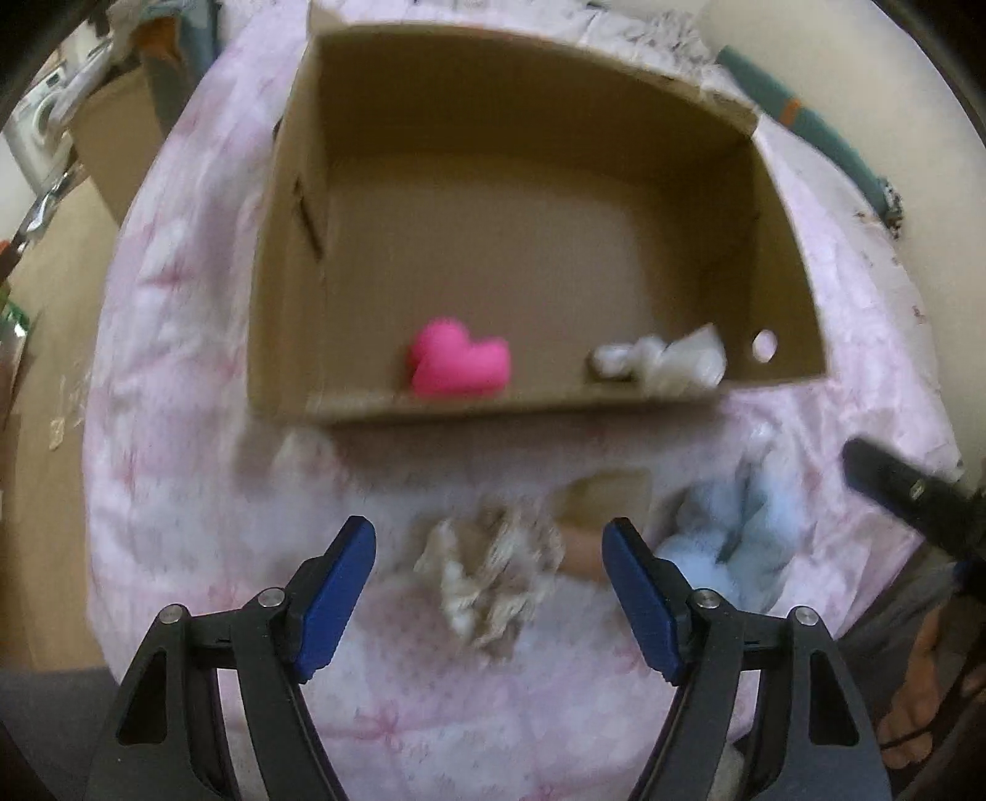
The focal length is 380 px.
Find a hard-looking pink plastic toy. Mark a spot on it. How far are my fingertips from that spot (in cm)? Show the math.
Where the fingertips would meet: pixel (488, 518), depth ≈ 13.1 cm
Hard-looking pink plastic toy: pixel (447, 360), depth ≈ 16.6 cm
Forward = object depth − fingertip depth = 16.6 − 13.1 = 3.5 cm
Right of the fingertips ≈ -1.8 cm
Down from the fingertips ≈ -6.1 cm
Distance = √(forward² + right² + down²) = √(3.5² + (-1.8)² + (-6.1)²) = 7.3 cm
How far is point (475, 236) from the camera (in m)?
0.212
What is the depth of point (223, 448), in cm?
15.1
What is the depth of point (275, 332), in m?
0.105
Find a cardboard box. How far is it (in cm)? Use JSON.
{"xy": [559, 198], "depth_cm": 22.9}
